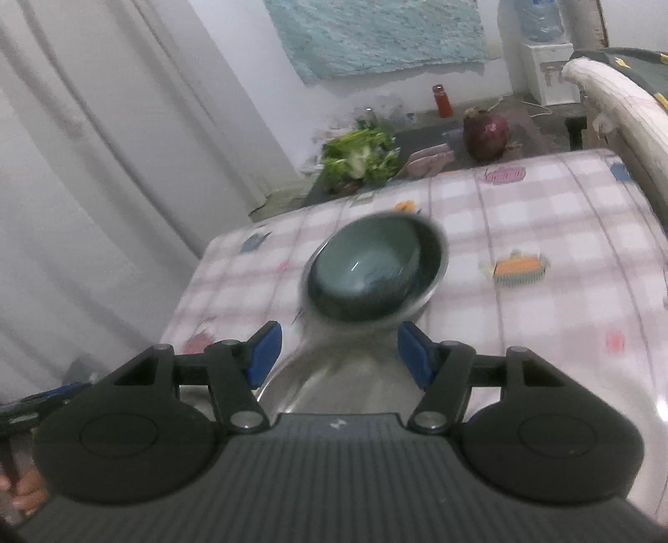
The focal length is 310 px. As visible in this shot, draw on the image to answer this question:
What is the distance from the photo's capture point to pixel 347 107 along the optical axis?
1.975 meters

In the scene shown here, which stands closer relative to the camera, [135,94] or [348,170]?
[348,170]

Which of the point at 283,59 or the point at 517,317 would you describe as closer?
the point at 517,317

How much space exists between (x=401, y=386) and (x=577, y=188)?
0.337 metres

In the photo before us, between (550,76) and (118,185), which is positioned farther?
(550,76)

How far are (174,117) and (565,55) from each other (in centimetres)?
208.9

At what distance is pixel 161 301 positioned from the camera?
4.078 ft

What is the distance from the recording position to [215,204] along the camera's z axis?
154.9 centimetres

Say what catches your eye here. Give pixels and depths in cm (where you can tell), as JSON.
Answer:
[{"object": "rolled mat", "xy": [614, 100]}, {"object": "green bowl", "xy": [368, 260], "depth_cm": 37.1}, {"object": "steel bowl", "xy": [432, 272], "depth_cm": 28.9}, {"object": "steel dish", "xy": [346, 384], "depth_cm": 28.4}]

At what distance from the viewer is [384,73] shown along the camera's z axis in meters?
1.723

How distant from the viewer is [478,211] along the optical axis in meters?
0.376

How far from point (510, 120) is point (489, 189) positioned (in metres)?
0.334

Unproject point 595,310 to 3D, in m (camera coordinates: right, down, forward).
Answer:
(0.240, 0.053, 0.215)

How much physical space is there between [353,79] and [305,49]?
1.246 ft

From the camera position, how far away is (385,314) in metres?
0.281

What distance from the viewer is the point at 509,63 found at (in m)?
1.411

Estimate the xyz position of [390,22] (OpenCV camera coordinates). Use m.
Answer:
(0.305, -1.362, 1.453)

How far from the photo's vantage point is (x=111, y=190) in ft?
3.410
